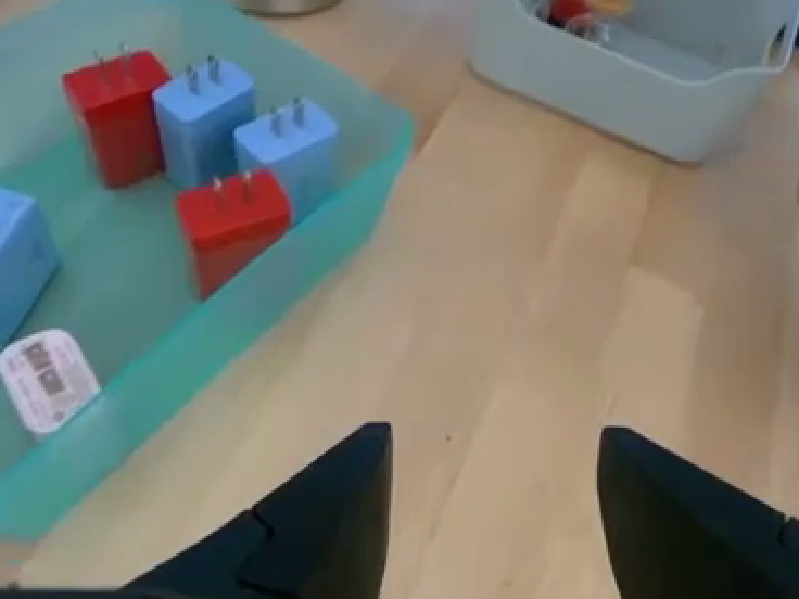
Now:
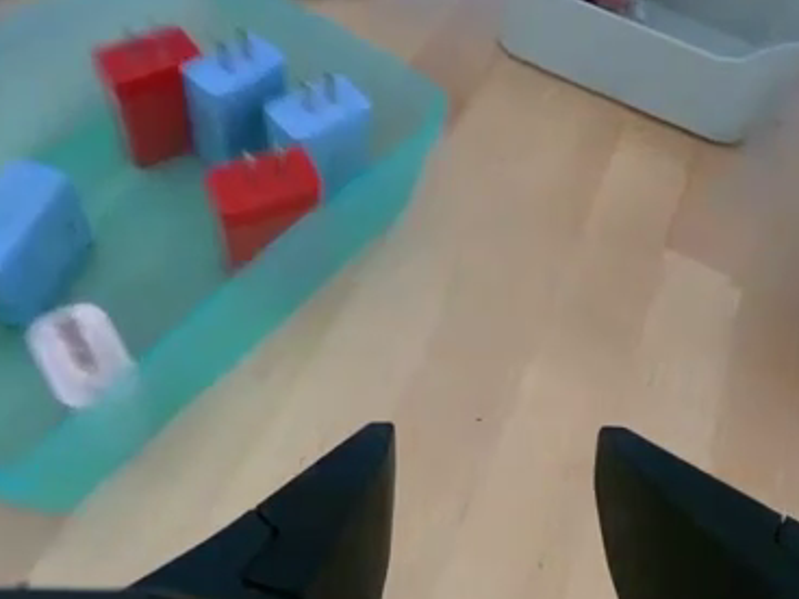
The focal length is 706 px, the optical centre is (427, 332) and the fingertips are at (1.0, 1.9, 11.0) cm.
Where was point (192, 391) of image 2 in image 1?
[162, 415]
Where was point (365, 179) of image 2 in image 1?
[334, 202]
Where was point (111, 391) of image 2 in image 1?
[81, 417]
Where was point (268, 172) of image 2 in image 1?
[237, 197]
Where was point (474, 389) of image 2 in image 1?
[444, 407]
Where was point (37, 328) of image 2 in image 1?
[6, 355]
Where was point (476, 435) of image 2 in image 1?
[445, 454]
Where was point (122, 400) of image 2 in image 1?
[92, 426]
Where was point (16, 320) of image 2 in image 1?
out of view
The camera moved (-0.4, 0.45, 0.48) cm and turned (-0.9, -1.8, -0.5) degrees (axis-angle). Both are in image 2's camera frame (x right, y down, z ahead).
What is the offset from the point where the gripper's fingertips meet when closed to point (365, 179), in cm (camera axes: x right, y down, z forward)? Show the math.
In image 1: (334, 202)
Lens distortion: small, but the parallax is too slight for a reliable depth
Depth by eye ≈ 31.1 cm
Right of the camera = (x − centre x) × depth ÷ focal length = (365 − 427) × 31.1 ÷ 706 = -2.7 cm
Down from the camera = (y − centre y) × depth ÷ focal length = (179 − 332) × 31.1 ÷ 706 = -6.7 cm
From the fingertips = (right, down, depth) − fingertips = (-2.7, -6.7, 31.1) − (1.0, 1.9, 11.0) = (-3.7, -8.6, 20.1) cm
Between the fingers? no
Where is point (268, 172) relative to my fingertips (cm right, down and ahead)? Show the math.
In image 1: (237, 197)
Lens distortion: small
Without the rotation = (237, 197) rotated by (0.9, 1.8, 0.5) degrees = (261, 185)
Disparity in y = 185 − 172 = 13 px
Pixels from centre = 185 − 332 = -147 px
Depth = (focal length × move down − pixels from centre × move ahead) ÷ disparity = (706 × 0.45 − (-147) × 0.48) ÷ 13 = (317.7 − (-70.56)) ÷ 13 = 388.26 ÷ 13 = 29.9 cm
Right of the camera = (x − centre x) × depth ÷ focal length = (268 − 427) × 29.9 ÷ 706 = -6.7 cm
Down from the camera = (y − centre y) × depth ÷ focal length = (172 − 332) × 29.9 ÷ 706 = -6.8 cm
From the fingertips = (right, down, depth) − fingertips = (-6.7, -6.8, 29.9) − (1.0, 1.9, 11.0) = (-7.7, -8.7, 18.9) cm
Between the fingers? no
